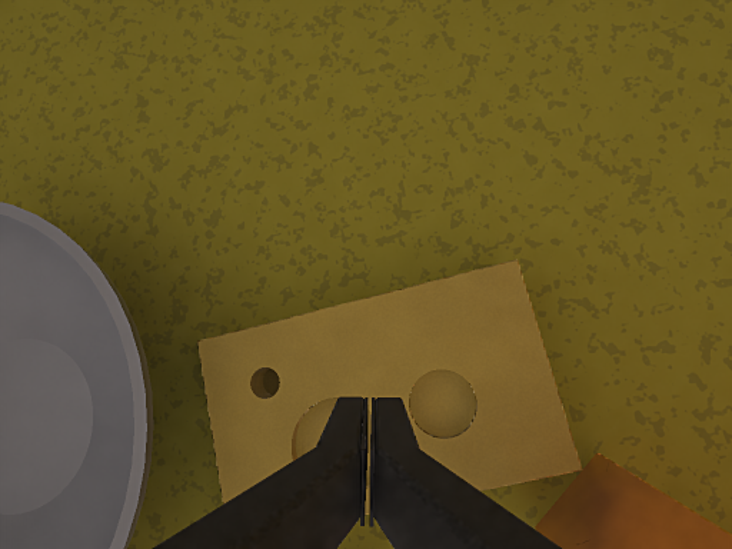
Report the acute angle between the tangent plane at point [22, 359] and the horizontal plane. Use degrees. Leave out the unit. 0
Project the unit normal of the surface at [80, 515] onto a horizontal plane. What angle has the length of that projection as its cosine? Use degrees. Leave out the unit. 59
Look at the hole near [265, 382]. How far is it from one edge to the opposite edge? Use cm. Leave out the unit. 1.0
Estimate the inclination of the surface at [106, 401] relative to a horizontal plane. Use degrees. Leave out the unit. 30
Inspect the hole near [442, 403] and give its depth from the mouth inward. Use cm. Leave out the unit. 0.3
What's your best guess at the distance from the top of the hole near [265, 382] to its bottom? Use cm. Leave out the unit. 1.2
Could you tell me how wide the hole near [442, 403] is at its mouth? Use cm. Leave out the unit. 2.1
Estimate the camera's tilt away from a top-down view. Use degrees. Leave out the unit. 13
